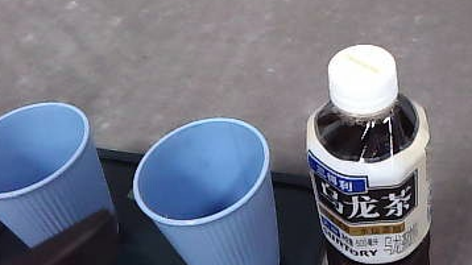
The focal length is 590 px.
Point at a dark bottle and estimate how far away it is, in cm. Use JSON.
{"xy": [372, 206], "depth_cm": 28.1}
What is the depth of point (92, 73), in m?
0.617
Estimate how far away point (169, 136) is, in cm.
38.5
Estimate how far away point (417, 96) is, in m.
0.542
